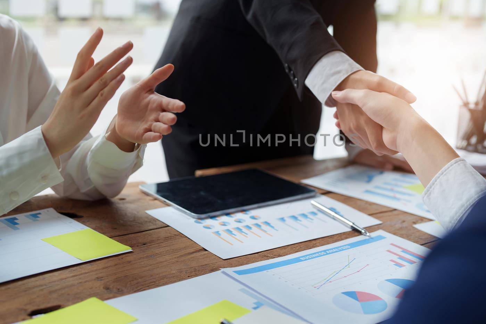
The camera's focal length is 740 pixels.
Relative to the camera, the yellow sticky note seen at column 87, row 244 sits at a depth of 91.4 centimeters.
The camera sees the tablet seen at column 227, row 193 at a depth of 113.0 centimeters.
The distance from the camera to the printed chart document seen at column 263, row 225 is 101.3 centimeters.
